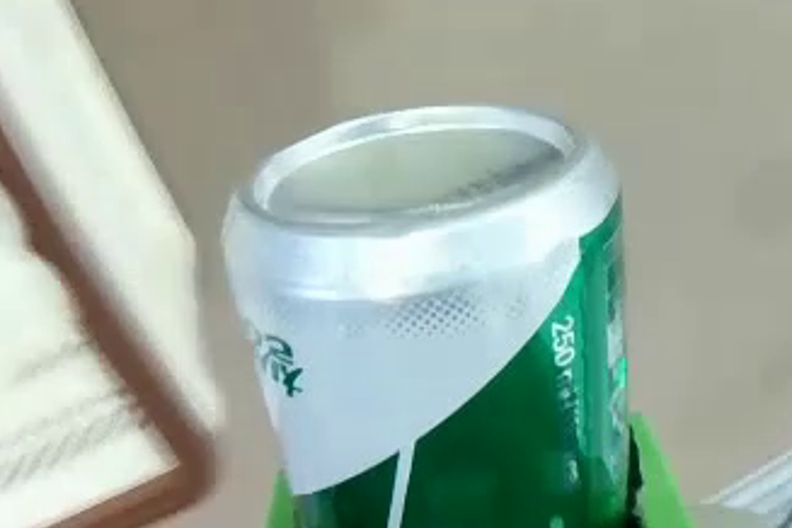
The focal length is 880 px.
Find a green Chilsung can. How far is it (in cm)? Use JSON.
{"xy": [427, 257], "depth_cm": 9.3}
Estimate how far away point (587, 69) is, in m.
0.463
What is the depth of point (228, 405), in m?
0.483
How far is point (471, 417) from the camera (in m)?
0.099
